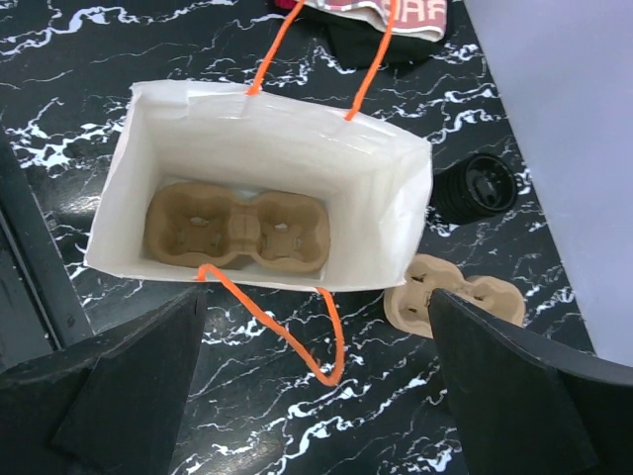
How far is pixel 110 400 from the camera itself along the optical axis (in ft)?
0.264

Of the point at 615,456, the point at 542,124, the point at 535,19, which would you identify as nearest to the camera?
the point at 615,456

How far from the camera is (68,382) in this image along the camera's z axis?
6.7 cm

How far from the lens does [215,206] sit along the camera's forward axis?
46.4cm

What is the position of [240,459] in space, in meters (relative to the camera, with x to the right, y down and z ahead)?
(-0.102, 0.278, 0.491)

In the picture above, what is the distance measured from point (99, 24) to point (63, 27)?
0.130 ft

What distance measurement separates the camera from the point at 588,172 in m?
0.577

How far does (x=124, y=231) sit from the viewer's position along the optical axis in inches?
11.34

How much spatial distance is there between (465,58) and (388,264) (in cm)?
51.6

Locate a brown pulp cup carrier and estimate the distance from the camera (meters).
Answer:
[238,227], 0.450 meters

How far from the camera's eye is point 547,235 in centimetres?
67.2

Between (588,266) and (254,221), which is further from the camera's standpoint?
(588,266)

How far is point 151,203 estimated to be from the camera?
430mm

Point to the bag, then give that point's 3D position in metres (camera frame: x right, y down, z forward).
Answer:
[267,148], at (-0.048, -0.084, 0.352)

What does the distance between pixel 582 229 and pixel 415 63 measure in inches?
14.91

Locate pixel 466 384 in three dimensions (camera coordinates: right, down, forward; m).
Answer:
(0.042, 0.041, 0.111)

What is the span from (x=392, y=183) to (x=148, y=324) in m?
0.266

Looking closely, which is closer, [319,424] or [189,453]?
[189,453]

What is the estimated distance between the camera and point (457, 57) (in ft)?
2.105
